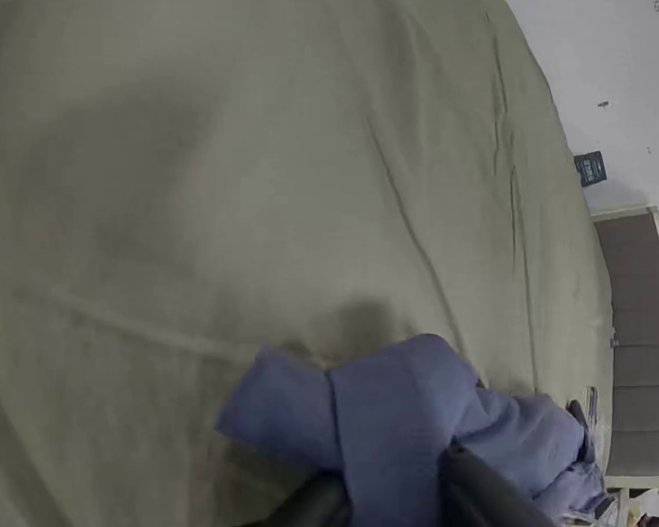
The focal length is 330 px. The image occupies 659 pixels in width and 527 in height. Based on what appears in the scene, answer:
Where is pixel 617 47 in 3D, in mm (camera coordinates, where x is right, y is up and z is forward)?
(816, 733, 592)

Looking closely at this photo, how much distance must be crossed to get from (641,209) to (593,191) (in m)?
0.259

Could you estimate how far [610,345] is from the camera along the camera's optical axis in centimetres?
79.7

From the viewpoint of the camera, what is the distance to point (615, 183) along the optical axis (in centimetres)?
100.4

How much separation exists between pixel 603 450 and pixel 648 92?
1.237 meters

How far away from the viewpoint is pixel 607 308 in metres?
0.822

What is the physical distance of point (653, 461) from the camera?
1.726ft

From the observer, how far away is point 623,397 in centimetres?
71.4

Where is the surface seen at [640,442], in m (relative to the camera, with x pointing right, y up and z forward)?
(0.973, -0.579, 0.593)

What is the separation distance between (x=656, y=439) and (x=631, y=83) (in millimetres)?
1235

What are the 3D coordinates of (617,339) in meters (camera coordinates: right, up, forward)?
(1.020, -0.259, 0.824)

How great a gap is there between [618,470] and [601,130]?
4.112 feet

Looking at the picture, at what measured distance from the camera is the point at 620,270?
3.080 feet

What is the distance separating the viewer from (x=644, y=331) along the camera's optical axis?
2.491 ft

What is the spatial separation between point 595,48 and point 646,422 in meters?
1.267

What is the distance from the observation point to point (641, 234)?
936mm

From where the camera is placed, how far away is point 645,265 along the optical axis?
866 millimetres
